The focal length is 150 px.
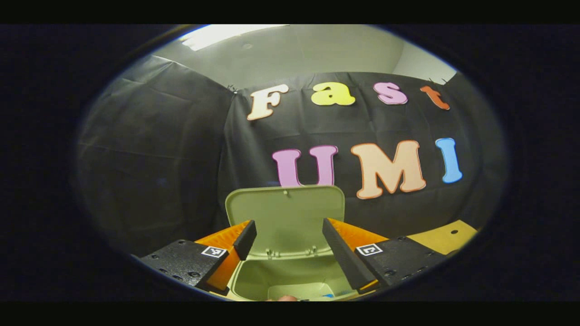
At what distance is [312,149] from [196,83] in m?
0.850

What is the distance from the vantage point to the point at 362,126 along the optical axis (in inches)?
22.98

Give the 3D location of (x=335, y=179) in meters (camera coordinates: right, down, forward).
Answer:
(0.194, 0.071, 0.592)

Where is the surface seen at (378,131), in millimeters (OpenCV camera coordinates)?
(405, -175, 552)

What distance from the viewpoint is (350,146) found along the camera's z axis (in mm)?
581

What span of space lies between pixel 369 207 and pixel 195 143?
2.993ft

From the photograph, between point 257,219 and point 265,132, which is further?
point 265,132

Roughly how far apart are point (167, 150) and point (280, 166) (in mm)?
558

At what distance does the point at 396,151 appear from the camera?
50.0 centimetres

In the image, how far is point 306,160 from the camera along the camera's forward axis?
25.21 inches

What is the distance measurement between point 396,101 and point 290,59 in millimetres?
1132

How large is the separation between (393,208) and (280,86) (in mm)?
1055

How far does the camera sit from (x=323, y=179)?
24.01 inches

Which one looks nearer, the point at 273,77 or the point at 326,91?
the point at 326,91

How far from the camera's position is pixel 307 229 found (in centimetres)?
21.4

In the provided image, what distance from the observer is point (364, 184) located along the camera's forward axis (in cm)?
54.4

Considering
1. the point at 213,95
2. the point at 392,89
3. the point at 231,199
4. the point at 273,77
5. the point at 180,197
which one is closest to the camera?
the point at 231,199

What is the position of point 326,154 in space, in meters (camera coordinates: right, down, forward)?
(0.158, -0.051, 0.605)

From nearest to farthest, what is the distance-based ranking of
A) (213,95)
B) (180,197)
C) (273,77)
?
1. (180,197)
2. (213,95)
3. (273,77)

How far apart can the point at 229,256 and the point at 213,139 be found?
81.4 centimetres

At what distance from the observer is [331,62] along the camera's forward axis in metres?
0.969

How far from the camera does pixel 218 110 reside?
0.794m

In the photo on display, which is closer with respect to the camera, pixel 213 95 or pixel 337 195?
pixel 337 195
